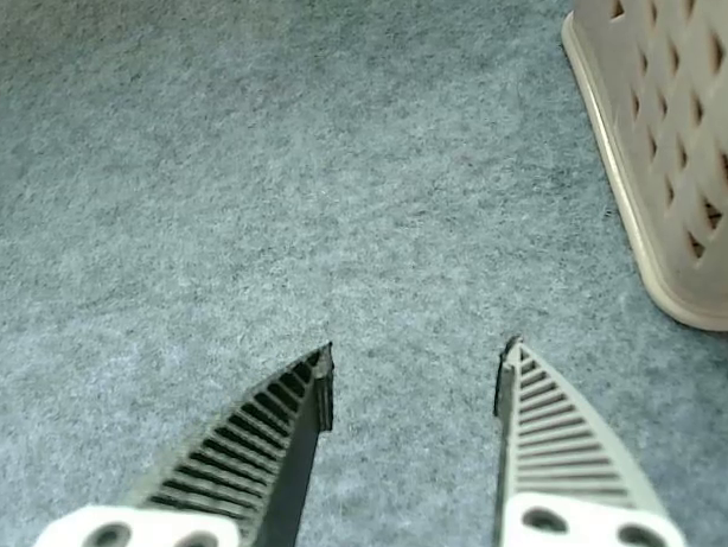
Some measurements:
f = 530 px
**Question:** Distance from camera to the spot at pixel (1, 383): does it exceed 40 centimeters? (yes/no)
**Answer:** no

**Question:** Tell me the distance between the camera and the spot at pixel (560, 74). Report lengths in centimetres. Number only.
**Answer:** 21.1

**Question:** Verify: the spot at pixel (638, 13) has smaller depth from the camera than the spot at pixel (347, 348). (yes/no)
**Answer:** yes

**Question:** distance from the spot at pixel (383, 52) to the spot at pixel (560, 74)? Report lengths in centimetres. Number only.
**Answer:** 7.9

**Question:** Which of the spot at pixel (383, 52) and the spot at pixel (357, 511) is at the greater distance from the camera?
**Answer:** spot at pixel (383, 52)

